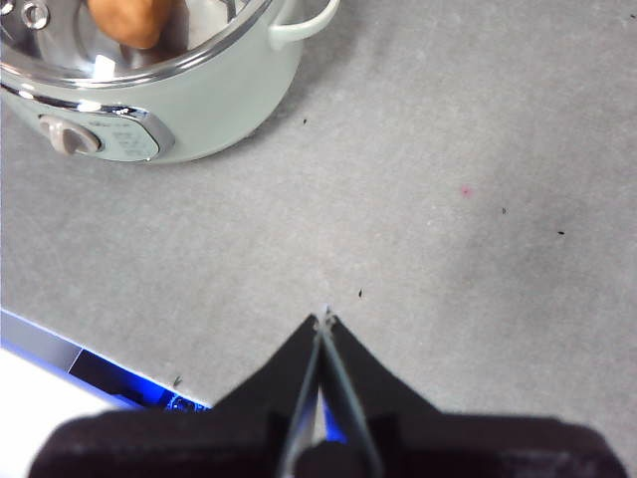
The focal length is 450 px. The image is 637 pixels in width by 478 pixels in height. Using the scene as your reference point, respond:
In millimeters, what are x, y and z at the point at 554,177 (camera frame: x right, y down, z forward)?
(209, -55, 414)

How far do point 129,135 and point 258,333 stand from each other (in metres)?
0.180

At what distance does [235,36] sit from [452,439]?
11.06 inches

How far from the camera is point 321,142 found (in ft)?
1.355

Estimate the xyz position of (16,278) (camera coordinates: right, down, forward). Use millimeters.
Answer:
(-257, 34, 373)

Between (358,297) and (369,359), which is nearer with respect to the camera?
(369,359)

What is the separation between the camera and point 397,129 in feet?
1.373

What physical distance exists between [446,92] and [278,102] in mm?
163

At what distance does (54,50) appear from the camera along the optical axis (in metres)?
0.331

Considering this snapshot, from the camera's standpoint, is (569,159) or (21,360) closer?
(21,360)

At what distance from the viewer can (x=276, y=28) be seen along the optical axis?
0.980 ft

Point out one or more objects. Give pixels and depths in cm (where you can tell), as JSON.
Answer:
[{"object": "orange-brown potato", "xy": [134, 21], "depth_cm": 31.8}, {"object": "blue strip", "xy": [61, 349]}, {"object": "pot", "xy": [158, 91], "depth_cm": 28.1}]

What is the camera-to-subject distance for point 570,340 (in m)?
0.381

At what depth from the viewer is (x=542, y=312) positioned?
1.264 ft

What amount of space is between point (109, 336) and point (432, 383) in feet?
0.872

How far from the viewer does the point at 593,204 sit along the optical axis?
409 millimetres

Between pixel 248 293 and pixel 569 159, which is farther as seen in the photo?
pixel 569 159

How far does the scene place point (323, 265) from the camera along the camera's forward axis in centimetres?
38.8
